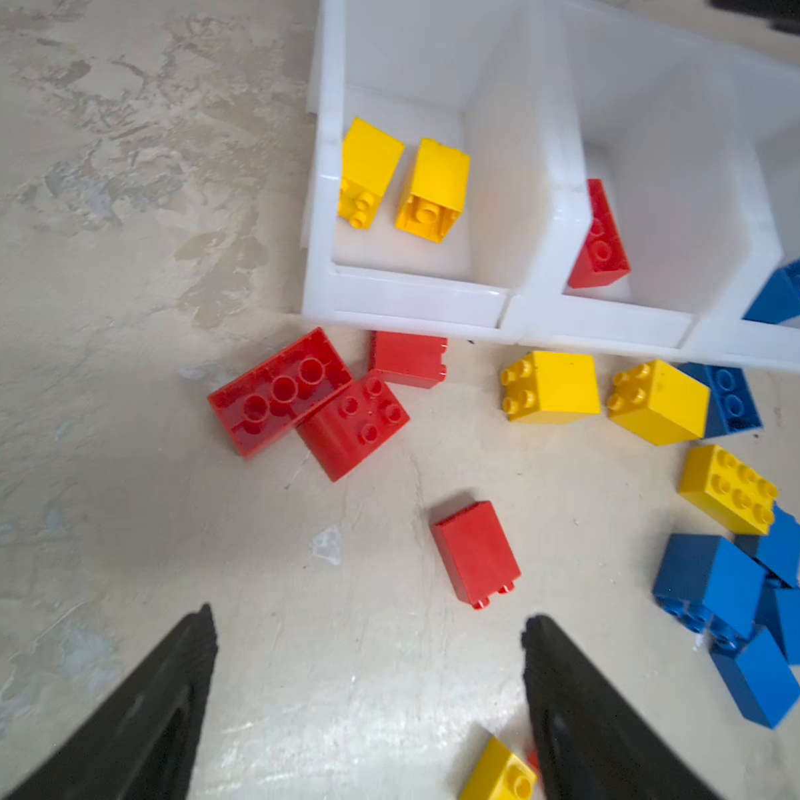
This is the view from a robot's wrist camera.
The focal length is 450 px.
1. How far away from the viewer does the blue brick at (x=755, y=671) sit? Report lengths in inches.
Approx. 9.6 inches
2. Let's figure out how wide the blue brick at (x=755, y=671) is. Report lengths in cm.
Approx. 3.5 centimetres
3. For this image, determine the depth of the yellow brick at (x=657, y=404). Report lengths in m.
Approx. 0.253 metres
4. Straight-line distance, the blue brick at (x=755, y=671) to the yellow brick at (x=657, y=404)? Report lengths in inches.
Approx. 5.7 inches
